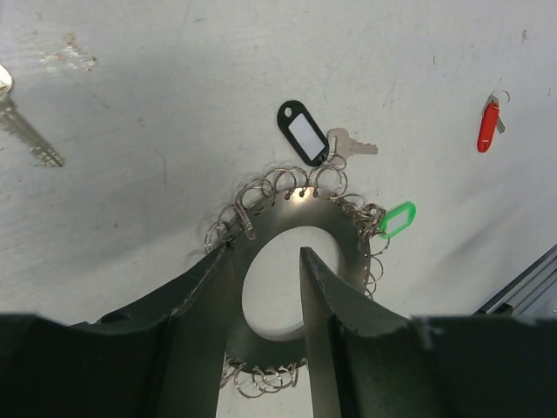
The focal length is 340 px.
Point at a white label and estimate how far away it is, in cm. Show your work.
Location: (300, 128)
Edges: (294, 119), (318, 154)
Size in pixels = √((318 − 294)² + (154 − 119)²) = 42 px
Real size ≈ 2.9 cm
Depth = focal length × real size ÷ size in pixels = 340 × 2.9 ÷ 42 = 23.5 cm
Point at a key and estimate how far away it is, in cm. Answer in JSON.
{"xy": [14, 124], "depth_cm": 14.2}
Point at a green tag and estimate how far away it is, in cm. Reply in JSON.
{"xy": [399, 218], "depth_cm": 29.9}
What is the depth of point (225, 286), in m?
0.126
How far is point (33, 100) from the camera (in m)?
0.143
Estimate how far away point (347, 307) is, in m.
0.082
